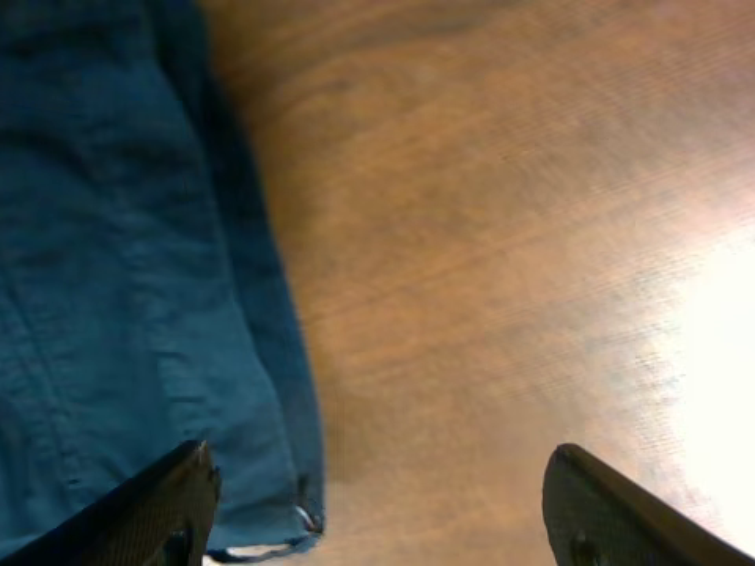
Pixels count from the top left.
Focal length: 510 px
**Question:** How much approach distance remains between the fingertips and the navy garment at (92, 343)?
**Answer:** About 4.5 inches

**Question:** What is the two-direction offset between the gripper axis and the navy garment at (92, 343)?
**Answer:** Left 4.9 inches and down 1.7 inches

